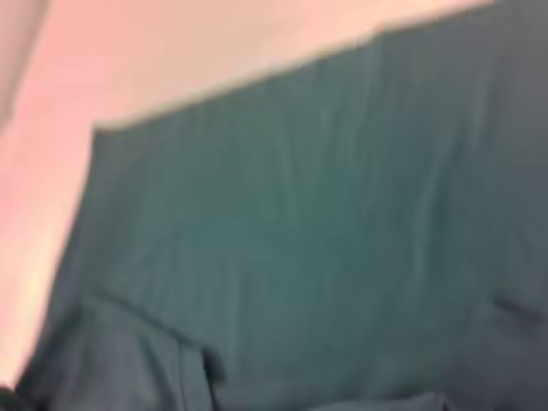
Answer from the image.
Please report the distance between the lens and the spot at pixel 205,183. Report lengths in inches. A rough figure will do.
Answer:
18 in
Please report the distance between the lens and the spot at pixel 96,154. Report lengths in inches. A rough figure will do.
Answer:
23 in
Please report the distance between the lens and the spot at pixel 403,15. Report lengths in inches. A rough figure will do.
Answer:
15 in
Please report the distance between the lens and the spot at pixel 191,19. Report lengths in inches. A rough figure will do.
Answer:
22 in
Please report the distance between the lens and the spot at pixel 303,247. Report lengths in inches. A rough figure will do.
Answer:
14 in
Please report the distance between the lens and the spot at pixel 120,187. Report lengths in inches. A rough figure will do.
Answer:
21 in
